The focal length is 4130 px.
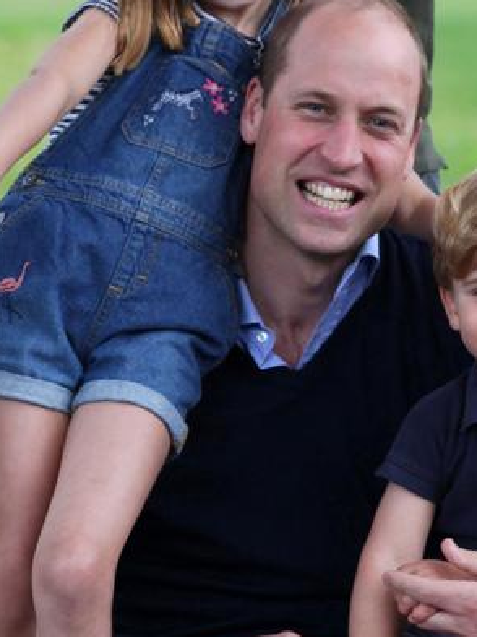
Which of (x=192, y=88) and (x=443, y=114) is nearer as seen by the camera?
(x=192, y=88)

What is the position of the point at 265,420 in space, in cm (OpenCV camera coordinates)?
(4, 14, 584)

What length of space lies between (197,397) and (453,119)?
62.8ft

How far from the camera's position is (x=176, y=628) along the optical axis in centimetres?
586

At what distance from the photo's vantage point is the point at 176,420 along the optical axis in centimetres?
557

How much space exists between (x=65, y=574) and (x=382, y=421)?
707 mm

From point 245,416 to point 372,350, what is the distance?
0.23m

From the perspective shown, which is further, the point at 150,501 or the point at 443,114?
the point at 443,114

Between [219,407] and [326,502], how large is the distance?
0.67 ft

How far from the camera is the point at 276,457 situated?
5.83m

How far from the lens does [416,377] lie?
599cm

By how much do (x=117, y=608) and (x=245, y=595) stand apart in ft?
0.67

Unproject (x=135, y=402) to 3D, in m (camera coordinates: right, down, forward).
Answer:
(-0.14, 0.11, 5.52)

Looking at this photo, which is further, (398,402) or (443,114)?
(443,114)

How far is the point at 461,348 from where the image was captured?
6029 millimetres

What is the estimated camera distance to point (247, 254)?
5.92 m

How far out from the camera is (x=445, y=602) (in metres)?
5.31

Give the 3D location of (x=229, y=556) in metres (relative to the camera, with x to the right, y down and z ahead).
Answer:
(-0.01, 0.34, 5.84)

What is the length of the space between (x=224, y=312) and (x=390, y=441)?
1.11ft

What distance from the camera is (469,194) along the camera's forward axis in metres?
5.56

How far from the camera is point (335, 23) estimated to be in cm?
572
